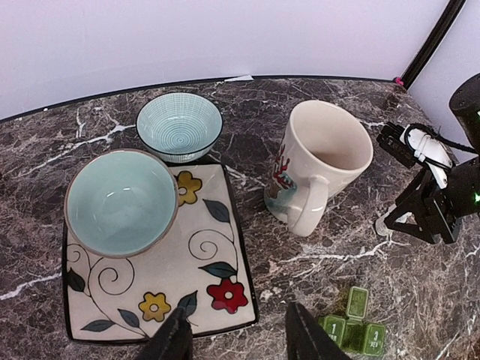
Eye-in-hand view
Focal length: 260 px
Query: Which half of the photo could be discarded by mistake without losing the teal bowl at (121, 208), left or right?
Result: Right.
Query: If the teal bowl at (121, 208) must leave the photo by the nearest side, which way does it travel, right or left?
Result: Left.
